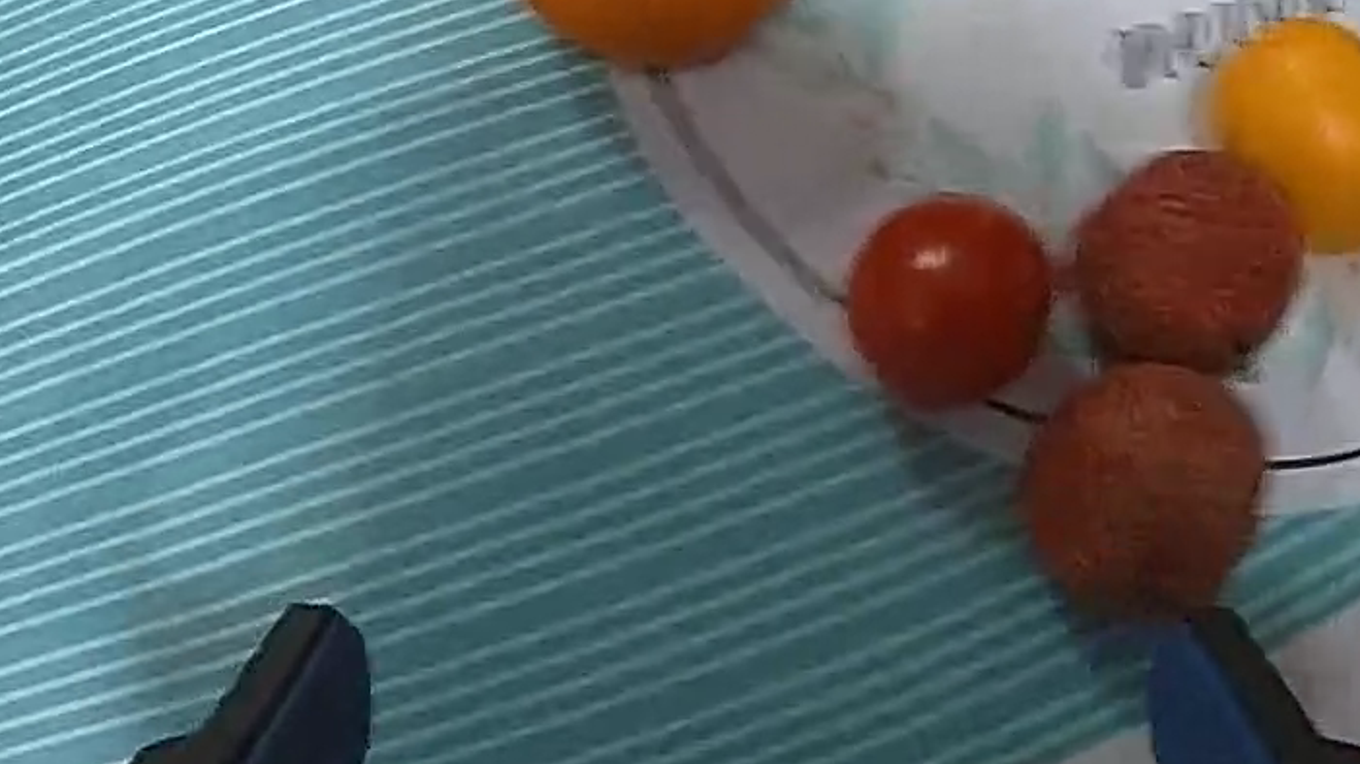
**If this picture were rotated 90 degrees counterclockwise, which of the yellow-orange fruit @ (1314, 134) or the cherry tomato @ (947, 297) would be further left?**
the yellow-orange fruit

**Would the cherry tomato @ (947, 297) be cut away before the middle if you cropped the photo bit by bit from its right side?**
yes

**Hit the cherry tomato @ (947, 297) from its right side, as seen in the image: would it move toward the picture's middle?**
yes

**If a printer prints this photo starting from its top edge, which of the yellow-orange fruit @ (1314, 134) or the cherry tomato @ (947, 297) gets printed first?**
the yellow-orange fruit

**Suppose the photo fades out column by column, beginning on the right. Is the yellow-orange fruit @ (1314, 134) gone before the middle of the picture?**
yes

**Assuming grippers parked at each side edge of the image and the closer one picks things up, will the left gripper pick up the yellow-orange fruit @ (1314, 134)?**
no

